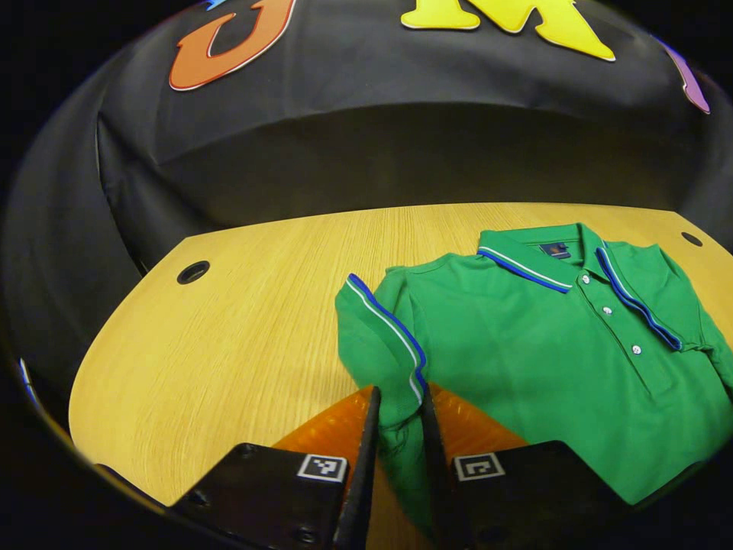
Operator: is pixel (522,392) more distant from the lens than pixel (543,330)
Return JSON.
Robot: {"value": false}
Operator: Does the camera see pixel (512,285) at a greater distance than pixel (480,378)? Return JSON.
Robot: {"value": true}
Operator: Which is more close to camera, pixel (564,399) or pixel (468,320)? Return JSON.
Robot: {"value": "pixel (564,399)"}
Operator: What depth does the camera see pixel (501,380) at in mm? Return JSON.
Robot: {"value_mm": 121}
